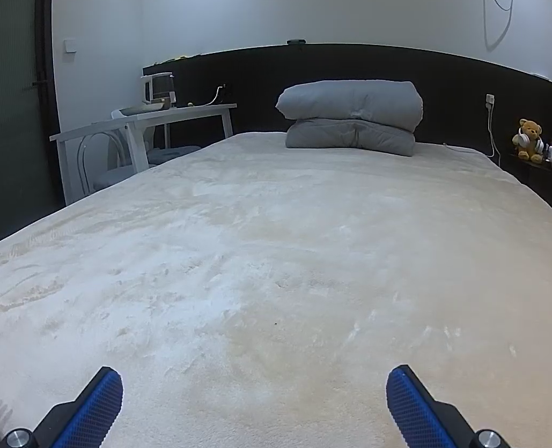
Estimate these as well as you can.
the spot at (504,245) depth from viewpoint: 50.1 cm
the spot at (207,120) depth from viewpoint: 209.4 cm
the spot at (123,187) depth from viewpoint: 95.7 cm
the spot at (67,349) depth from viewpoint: 29.1 cm
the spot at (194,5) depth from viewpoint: 188.5 cm
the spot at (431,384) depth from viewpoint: 23.7 cm
